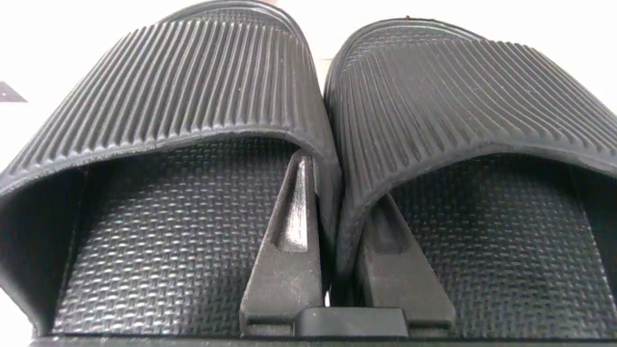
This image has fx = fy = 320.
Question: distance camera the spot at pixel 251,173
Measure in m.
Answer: Around 0.133 m

